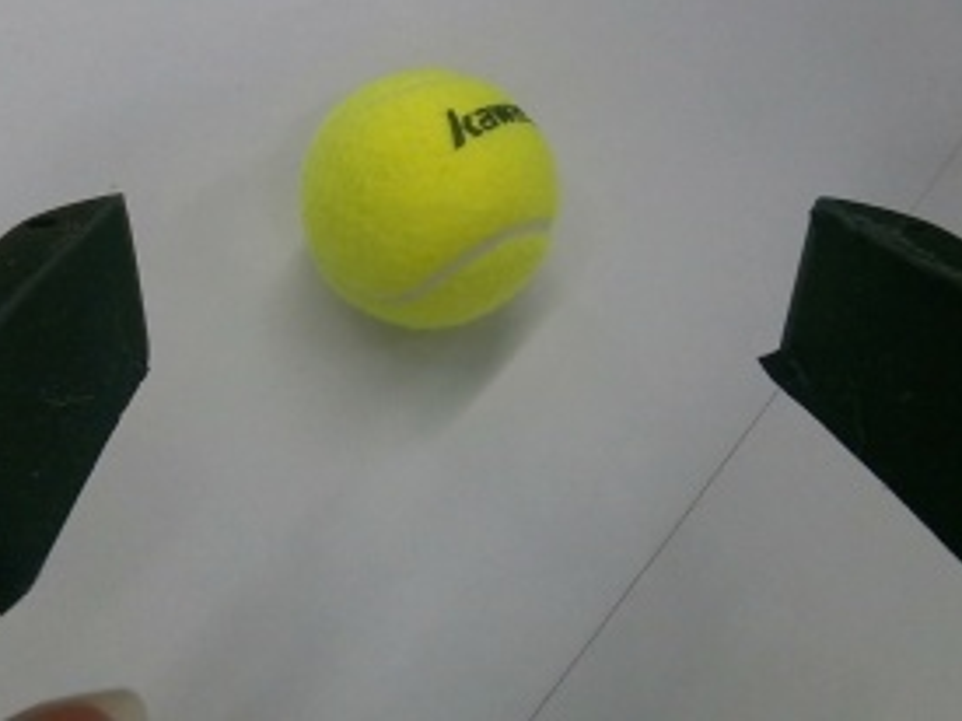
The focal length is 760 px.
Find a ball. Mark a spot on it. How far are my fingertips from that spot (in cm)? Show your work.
Where the fingertips would meet: pixel (449, 268), depth ≈ 10.8 cm
Ball: pixel (428, 197), depth ≈ 16.7 cm
Ahead = object depth − fingertip depth = 16.7 − 10.8 = 5.9 cm
Right of the fingertips ≈ -0.2 cm
Down from the fingertips ≈ -1.8 cm
Distance = √(ahead² + right² + down²) = √(5.9² + (-0.2)² + (-1.8)²) = 6.2 cm
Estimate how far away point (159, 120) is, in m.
0.24
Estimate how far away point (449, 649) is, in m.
0.18
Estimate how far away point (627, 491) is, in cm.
20.3
